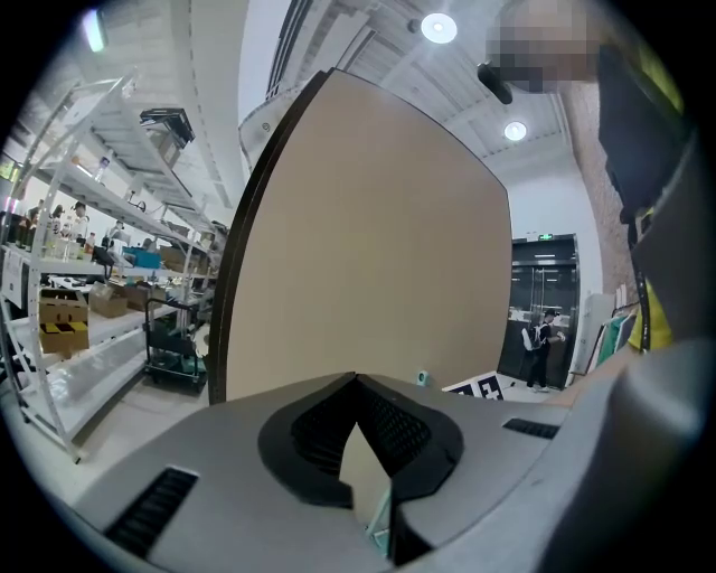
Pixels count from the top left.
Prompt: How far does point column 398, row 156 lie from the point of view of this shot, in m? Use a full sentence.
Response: The camera sees point column 398, row 156 at a depth of 0.349 m.

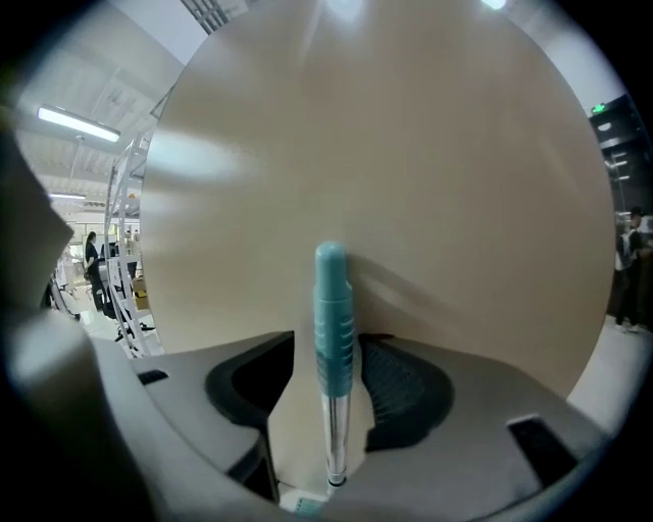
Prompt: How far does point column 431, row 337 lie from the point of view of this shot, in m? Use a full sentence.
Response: The camera sees point column 431, row 337 at a depth of 0.091 m.

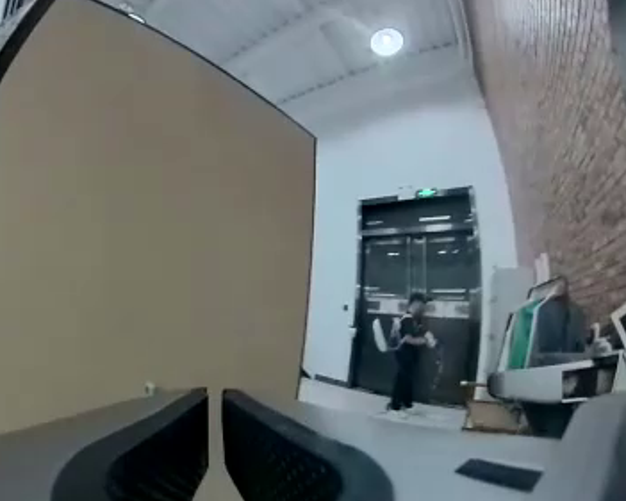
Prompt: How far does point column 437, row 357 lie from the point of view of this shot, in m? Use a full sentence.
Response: The camera sees point column 437, row 357 at a depth of 3.664 m.

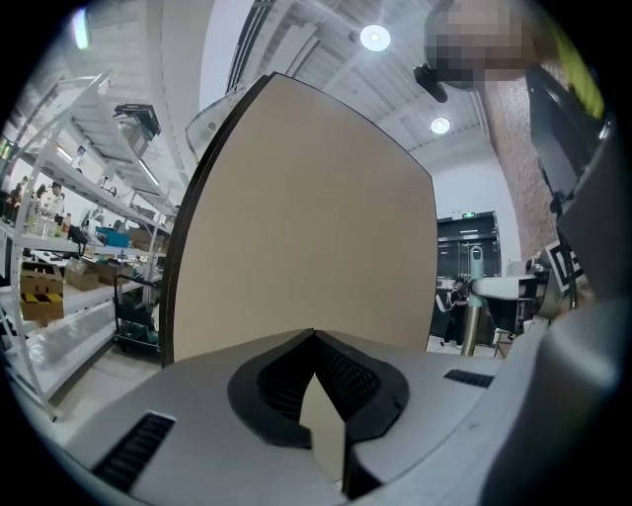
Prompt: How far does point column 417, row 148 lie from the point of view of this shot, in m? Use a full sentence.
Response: The camera sees point column 417, row 148 at a depth of 3.649 m.

